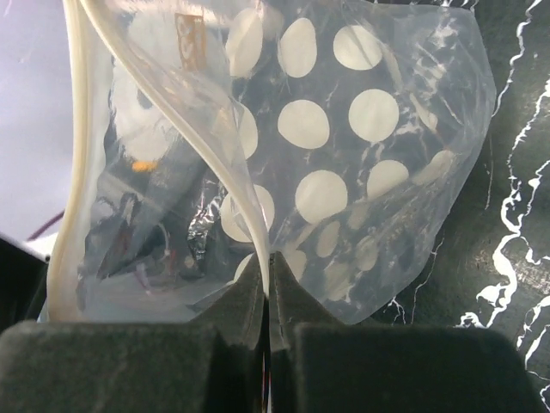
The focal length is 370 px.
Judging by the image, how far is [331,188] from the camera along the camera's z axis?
0.715ft

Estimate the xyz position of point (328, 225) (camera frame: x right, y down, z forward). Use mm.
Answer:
(31, 11, 220)

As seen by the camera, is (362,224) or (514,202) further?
(514,202)

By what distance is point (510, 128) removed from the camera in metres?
0.296

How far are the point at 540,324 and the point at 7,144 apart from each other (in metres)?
0.810

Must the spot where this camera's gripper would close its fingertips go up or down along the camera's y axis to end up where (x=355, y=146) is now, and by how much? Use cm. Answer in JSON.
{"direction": "up", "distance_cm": 5.6}

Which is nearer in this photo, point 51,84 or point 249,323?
point 249,323

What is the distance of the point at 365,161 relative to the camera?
0.723 feet

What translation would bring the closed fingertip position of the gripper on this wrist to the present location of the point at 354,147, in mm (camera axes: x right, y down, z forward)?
(50, -55, 71)

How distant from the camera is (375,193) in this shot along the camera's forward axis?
22.1 cm

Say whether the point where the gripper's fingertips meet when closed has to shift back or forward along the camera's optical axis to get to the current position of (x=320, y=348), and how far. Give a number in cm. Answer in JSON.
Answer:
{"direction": "back", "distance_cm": 11.6}

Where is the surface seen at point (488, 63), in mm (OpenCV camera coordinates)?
(173, -116, 302)

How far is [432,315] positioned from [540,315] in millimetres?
85

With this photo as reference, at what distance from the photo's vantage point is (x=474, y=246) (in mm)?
319

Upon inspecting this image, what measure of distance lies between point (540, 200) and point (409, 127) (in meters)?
0.148

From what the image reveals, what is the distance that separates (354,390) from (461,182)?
0.328 meters

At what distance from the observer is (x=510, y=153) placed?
298 millimetres

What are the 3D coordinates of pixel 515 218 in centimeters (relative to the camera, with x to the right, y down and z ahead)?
(19.3, 0.9, 29.8)

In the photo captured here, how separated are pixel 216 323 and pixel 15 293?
0.095m

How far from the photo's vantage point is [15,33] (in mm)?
607

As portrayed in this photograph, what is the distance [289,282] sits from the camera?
109 mm

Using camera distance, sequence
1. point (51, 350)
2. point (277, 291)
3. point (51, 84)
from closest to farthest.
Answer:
point (51, 350), point (277, 291), point (51, 84)

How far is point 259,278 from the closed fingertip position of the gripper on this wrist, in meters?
0.036

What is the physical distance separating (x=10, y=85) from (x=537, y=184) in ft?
2.511

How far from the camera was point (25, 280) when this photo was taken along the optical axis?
0.134 m

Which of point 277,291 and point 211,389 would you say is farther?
point 277,291

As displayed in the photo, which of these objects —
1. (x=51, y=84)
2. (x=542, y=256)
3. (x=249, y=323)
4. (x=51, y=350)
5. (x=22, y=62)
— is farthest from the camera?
(x=51, y=84)
